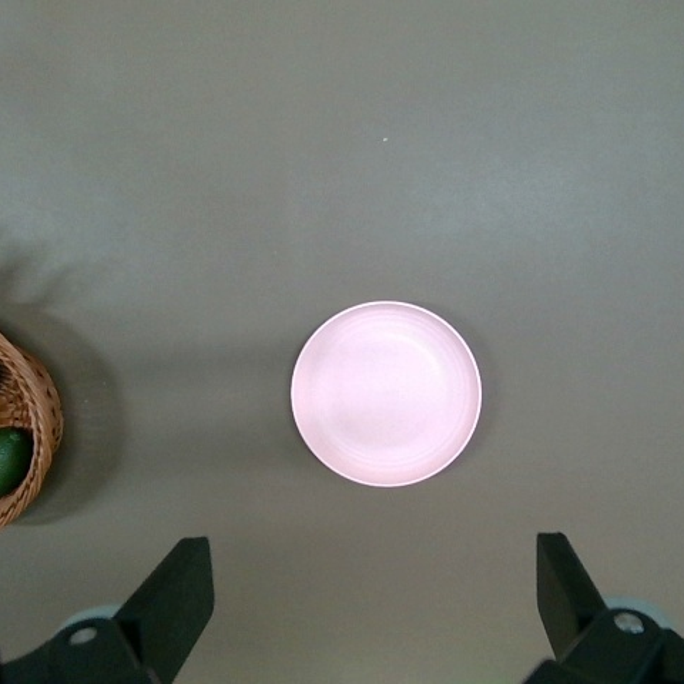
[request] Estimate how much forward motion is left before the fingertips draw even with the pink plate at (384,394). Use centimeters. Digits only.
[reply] 41.8
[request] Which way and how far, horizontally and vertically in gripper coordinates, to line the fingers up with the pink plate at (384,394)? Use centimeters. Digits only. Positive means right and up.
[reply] -1.4, -4.1
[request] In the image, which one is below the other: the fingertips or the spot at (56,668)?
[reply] the spot at (56,668)
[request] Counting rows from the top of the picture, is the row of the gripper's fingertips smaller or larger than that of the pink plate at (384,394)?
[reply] larger
